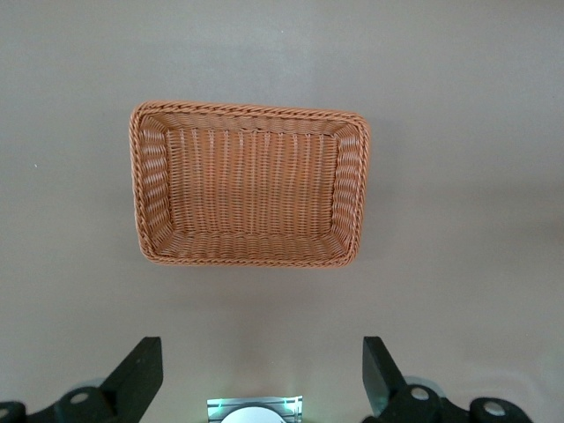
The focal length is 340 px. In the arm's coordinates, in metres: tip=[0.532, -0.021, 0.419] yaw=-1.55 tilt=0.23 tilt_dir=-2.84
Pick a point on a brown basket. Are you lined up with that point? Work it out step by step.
Brown basket: at (251, 185)
Where the gripper would land: (261, 175)
Error right in the picture ≈ -0.016 m
Error up in the picture ≈ -0.017 m
Picture right, in the arm's axes = (cos(yaw), sin(yaw)) = (cos(-1.55), sin(-1.55)) = (0.021, -1.000)
Picture up, in the arm's axes = (-sin(yaw), cos(yaw)) = (1.000, 0.021)
Move = error right × picture right + error up × picture up = -0.016 × (0.021, -1.000) + (-0.017) × (1.000, 0.021) = (-0.017, 0.016) m
New position = tip + move = (0.532, -0.021) + (-0.017, 0.016) = (0.515, -0.005) m
Length of the move = √((-0.017)² + 0.016²) = 0.023 m
Lined up (within 0.02 m)? 0.023 ≥ 0.02, so no
